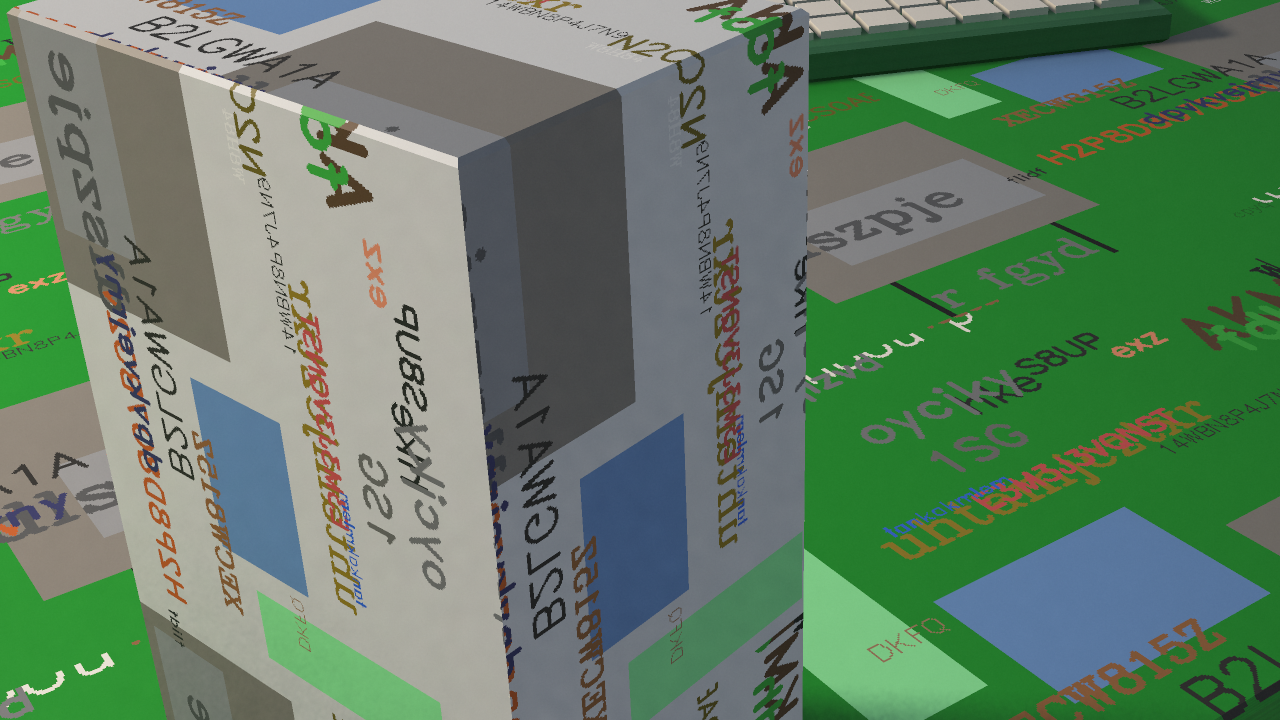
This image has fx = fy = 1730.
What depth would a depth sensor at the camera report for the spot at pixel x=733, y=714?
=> Approx. 27.3 cm.
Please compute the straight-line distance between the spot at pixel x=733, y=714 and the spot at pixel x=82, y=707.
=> Approx. 15.7 cm.
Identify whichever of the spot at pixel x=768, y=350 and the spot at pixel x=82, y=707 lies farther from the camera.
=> The spot at pixel x=82, y=707.
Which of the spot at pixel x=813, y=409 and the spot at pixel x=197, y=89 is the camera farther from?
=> The spot at pixel x=813, y=409.
